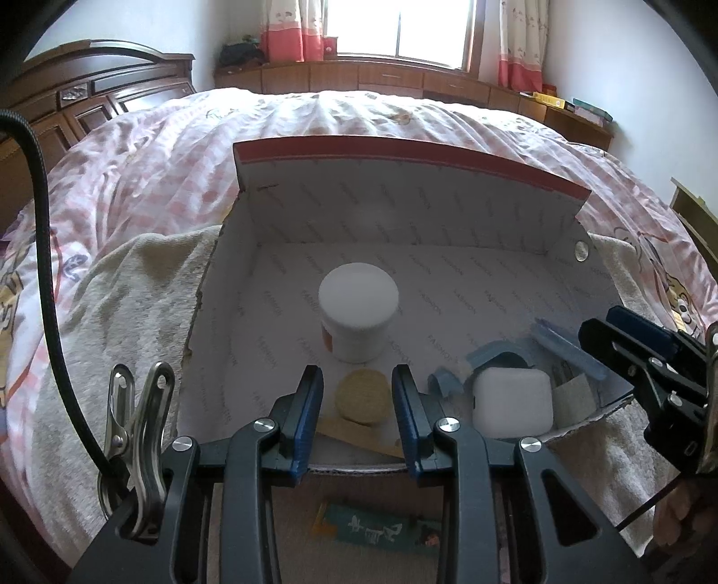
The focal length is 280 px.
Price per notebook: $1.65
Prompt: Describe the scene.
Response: An open cardboard box with a white lining sits on a bed, holding a white tub and several small items. Dark gripper jaws reach in from the bottom of the view. Behind the bed are a bright window, curtains and a row of wooden cabinets.

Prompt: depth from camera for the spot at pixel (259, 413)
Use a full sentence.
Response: Measured from the camera, the spot at pixel (259, 413) is 13.9 centimetres away.

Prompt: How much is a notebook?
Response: A notebook costs $1.65.

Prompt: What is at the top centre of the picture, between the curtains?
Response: It is a bright window.

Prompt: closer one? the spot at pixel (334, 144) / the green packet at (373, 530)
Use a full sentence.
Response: Weighing the spot at pixel (334, 144) against the green packet at (373, 530) for camera distance, the nearer is the green packet at (373, 530).

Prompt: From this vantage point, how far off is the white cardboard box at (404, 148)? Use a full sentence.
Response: Seen from the camera, the white cardboard box at (404, 148) lies at a depth of 15.1 centimetres.

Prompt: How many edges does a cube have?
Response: A cube has 12 edges.

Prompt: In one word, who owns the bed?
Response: Unknown

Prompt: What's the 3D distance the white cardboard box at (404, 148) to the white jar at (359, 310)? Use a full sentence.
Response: The straight-line distance between the white cardboard box at (404, 148) and the white jar at (359, 310) is 10.5 centimetres.

